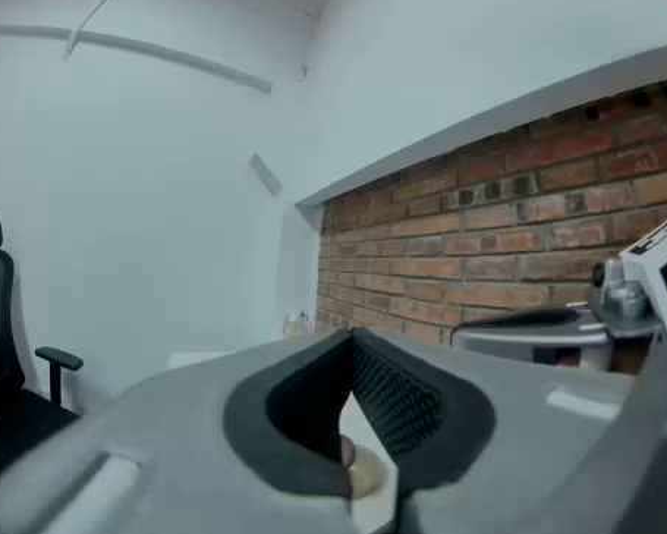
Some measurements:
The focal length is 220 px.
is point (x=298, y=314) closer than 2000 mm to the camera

Yep.

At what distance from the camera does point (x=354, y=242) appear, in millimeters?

857 mm or so.

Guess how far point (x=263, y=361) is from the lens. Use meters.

The camera is 0.082 m from point (x=263, y=361).

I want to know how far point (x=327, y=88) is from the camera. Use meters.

Close to 0.824 m.

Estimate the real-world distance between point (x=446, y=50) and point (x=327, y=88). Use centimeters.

Roughly 67.0 cm in a straight line.

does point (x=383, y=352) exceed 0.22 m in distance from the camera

Nope.

